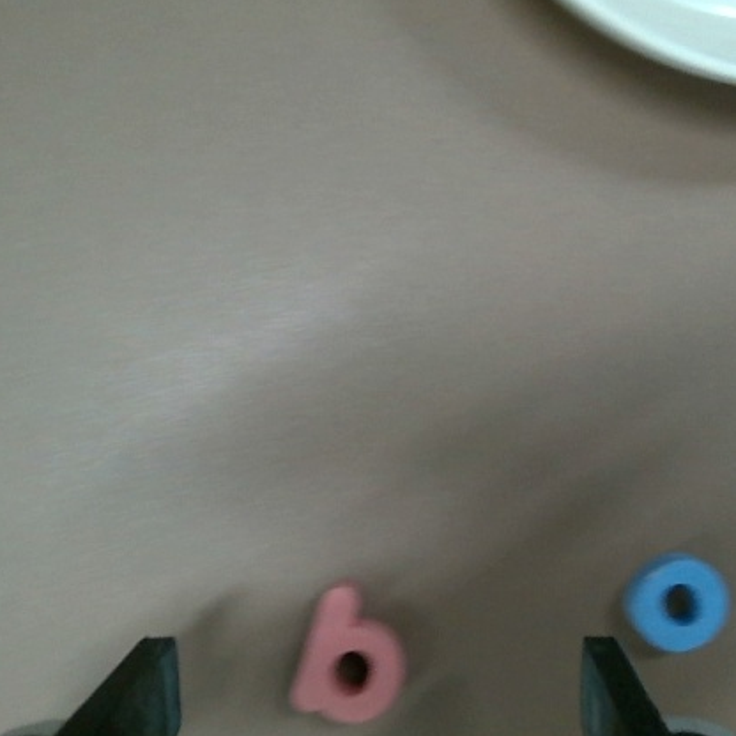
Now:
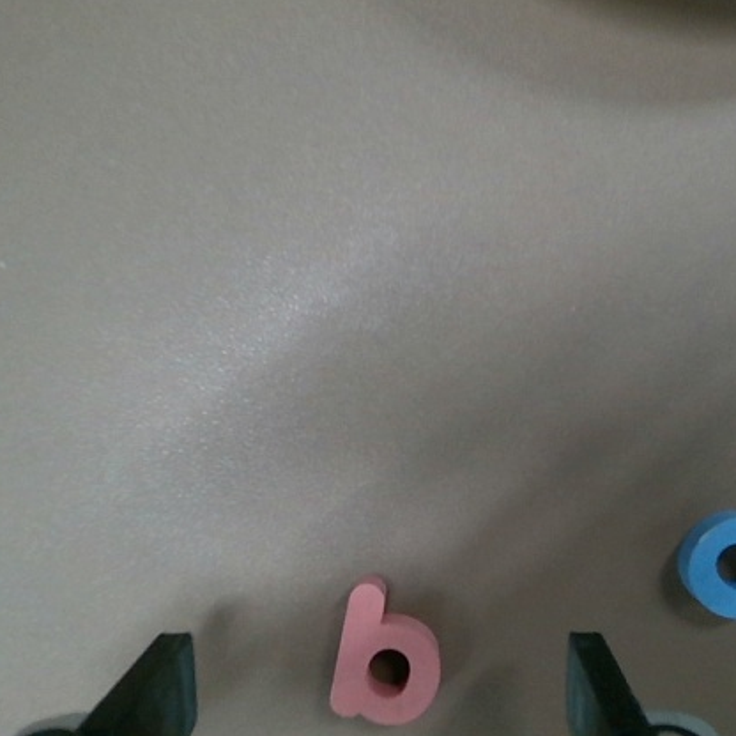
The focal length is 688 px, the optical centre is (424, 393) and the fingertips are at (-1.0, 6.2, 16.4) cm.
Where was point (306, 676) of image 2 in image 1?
[271, 671]
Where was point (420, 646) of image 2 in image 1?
[386, 650]
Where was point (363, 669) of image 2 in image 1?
[328, 668]
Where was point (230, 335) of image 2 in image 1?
[237, 339]
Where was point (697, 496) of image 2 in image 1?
[650, 537]
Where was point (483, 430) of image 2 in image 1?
[466, 455]
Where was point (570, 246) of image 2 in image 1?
[563, 296]
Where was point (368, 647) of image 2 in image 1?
[336, 647]
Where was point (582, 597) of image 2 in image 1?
[539, 620]
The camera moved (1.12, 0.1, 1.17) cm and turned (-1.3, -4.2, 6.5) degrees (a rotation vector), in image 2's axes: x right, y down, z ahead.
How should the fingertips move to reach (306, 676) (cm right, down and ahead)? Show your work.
Same point in image 1: (271, 671)
Lens distortion: small
Corrected for the turn = (271, 671) rotated by (1.3, 4.2, -6.5) degrees = (355, 662)
Parallax in x = 355 - 306 = 49 px
Pixels from centre = 355 - 424 = -69 px
Depth = (focal length * move right - pixels from centre * move ahead) / parallax = (688 * 1.12 - (-69) * 1.17) / 49 = (770.56 - (-80.73)) / 49 = 851.29 / 49 = 17.4 cm
Right of the camera = (x - centre x) * depth / focal length = (306 - 424) * 17.4 / 688 = -3.0 cm
Down from the camera = (y - centre y) * depth / focal length = (676 - 393) * 17.4 / 688 = 7.2 cm
From the fingertips = (right, down, depth) - fingertips = (-3.0, 7.2, 17.4) - (-1.0, 6.2, 16.4) = (-2.0, 1.0, 1.0) cm
Between the fingers? maybe
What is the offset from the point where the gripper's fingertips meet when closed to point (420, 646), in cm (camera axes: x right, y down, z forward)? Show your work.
Same point in image 1: (386, 650)
Lens distortion: small
Corrected for the turn = (386, 650) rotated by (1.3, 4.2, -6.5) degrees = (465, 632)
Parallax in x = 465 - 420 = 45 px
Pixels from centre = 465 - 424 = 41 px
Depth = (focal length * move right - pixels from centre * move ahead) / parallax = (688 * 1.12 - 41 * 1.17) / 45 = (770.56 - 47.97) / 45 = 722.59 / 45 = 16.1 cm
Right of the camera = (x - centre x) * depth / focal length = (420 - 424) * 16.1 / 688 = -0.1 cm
Down from the camera = (y - centre y) * depth / focal length = (646 - 393) * 16.1 / 688 = 5.9 cm
From the fingertips = (right, down, depth) - fingertips = (-0.1, 5.9, 16.1) - (-1.0, 6.2, 16.4) = (0.9, -0.3, -0.3) cm
Between the fingers? yes
